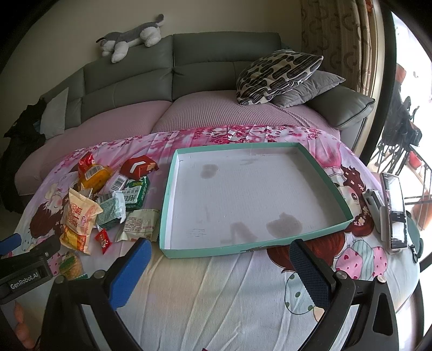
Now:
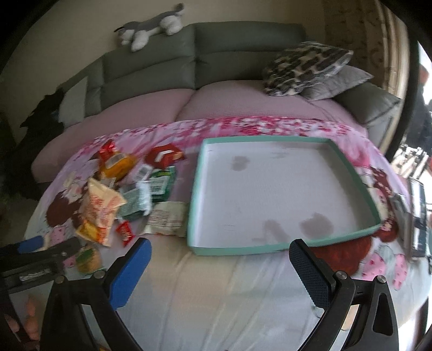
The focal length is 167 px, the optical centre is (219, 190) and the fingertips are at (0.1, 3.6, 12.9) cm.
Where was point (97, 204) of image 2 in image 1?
[77, 213]
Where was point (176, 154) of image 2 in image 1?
[149, 165]
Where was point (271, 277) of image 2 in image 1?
[241, 276]
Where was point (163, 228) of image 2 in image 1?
[137, 234]
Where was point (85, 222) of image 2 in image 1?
[67, 230]
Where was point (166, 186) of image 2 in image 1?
[140, 196]
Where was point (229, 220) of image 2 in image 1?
[199, 224]
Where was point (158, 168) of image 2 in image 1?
[132, 179]
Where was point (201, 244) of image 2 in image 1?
[172, 247]
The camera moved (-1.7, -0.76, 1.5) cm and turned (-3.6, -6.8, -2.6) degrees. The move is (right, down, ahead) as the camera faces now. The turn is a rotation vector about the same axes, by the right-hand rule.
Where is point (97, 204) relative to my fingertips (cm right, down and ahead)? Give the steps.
Same point in image 1: (77, 213)
Lens distortion: too large to triangulate
Estimated depth ≈ 18.4 cm
Right of the camera ≈ -16.8 cm
Down from the camera ≈ 1.9 cm
Offset = (right, down, depth) - fingertips = (-16.8, 1.9, 18.4) - (0.1, 3.6, 12.9) = (-16.9, -1.7, 5.5) cm
Between the fingers? no
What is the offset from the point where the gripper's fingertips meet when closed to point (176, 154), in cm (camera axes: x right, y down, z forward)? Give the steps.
Same point in image 1: (149, 165)
Lens distortion: small
Without the rotation = (149, 165) rotated by (3.6, 6.8, 2.6) degrees = (172, 153)
Shift in x = 172 - 176 = -4 px, too small to triangulate
Estimated depth ≈ 31.1 cm
Right of the camera ≈ -8.3 cm
Down from the camera ≈ -7.0 cm
Offset = (right, down, depth) - fingertips = (-8.3, -7.0, 31.1) - (0.1, 3.6, 12.9) = (-8.4, -10.6, 18.2) cm
Between the fingers? no
